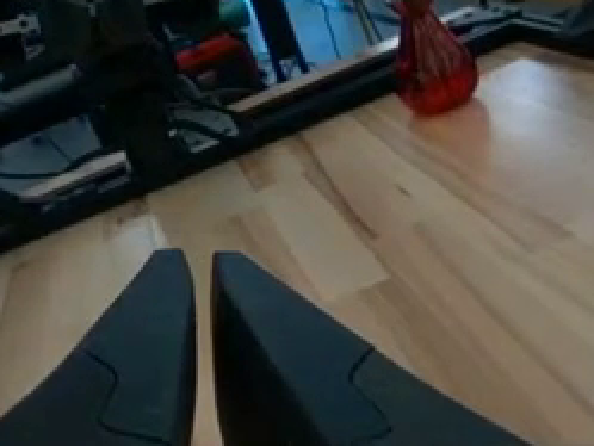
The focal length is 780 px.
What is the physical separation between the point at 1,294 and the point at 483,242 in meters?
0.39

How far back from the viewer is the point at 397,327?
43.9cm

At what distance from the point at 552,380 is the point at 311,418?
32.4 cm

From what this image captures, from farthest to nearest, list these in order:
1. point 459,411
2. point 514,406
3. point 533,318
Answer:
1. point 533,318
2. point 514,406
3. point 459,411

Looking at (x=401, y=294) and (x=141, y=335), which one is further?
(x=401, y=294)

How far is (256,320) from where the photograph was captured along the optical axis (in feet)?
0.29

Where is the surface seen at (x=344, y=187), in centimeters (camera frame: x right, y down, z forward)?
(3.3, -2.8, 61.7)

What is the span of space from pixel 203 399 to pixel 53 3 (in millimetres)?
291

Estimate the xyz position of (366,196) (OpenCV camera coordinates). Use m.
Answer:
(0.047, -0.020, 0.592)

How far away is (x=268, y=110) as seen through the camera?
0.80m

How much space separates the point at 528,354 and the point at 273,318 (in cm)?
32.7

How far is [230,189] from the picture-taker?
685 millimetres

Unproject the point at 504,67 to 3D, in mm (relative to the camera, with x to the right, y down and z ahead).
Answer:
(180, -140, 735)

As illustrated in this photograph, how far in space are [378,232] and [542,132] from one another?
0.15 metres

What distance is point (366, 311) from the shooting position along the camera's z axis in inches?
18.12

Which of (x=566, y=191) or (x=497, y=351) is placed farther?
(x=566, y=191)

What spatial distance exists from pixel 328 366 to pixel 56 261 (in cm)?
63.5

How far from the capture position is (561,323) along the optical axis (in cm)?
40.7

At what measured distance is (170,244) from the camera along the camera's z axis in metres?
0.63

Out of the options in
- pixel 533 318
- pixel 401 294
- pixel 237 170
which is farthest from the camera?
pixel 237 170

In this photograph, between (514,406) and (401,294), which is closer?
(514,406)

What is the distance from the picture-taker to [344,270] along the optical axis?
19.97 inches

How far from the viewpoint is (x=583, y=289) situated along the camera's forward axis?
42.4cm
